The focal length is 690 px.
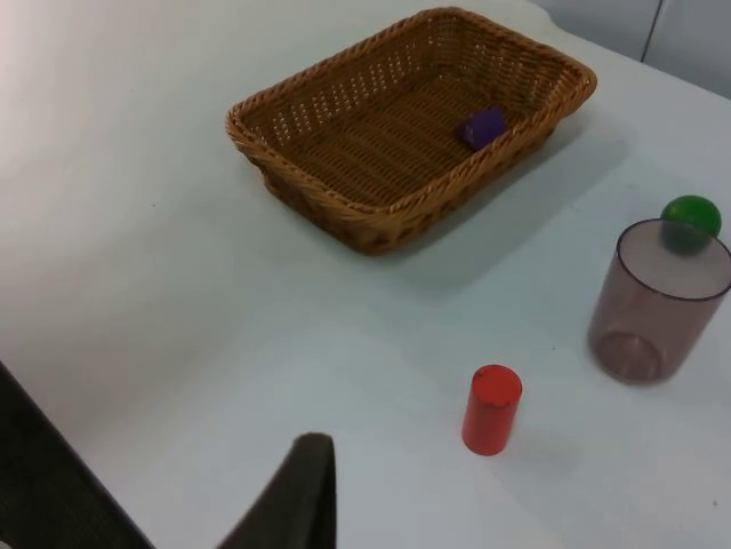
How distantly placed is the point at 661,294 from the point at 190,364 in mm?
308

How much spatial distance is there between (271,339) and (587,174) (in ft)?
1.080

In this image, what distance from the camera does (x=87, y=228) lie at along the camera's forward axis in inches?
22.78

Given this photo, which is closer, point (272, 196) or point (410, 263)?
point (410, 263)

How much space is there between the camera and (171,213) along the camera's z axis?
0.592 metres

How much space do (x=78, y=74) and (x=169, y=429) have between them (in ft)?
1.505

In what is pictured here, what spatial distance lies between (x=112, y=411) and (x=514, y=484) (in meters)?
0.263

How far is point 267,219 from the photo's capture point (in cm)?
58.9

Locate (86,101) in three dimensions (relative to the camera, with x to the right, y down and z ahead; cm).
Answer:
(-27.7, -19.3, 70.1)

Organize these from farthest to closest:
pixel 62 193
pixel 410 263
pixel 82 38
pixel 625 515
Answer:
pixel 82 38 > pixel 62 193 > pixel 410 263 > pixel 625 515

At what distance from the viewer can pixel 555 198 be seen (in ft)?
1.994

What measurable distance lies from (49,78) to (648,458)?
66.7cm

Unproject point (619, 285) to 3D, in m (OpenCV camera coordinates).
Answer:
(0.155, -0.006, 0.424)

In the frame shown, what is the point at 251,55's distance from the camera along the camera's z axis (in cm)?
76.5

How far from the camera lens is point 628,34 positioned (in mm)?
794

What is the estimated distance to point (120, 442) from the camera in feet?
1.463

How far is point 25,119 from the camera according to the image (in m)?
0.680

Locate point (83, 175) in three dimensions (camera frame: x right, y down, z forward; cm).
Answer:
(-24.9, -10.6, 62.5)

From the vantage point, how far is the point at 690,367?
488 mm

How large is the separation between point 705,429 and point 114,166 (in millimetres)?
522

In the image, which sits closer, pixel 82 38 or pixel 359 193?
pixel 359 193

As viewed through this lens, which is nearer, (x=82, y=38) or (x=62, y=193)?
(x=62, y=193)

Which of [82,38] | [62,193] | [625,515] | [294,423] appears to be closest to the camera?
[625,515]
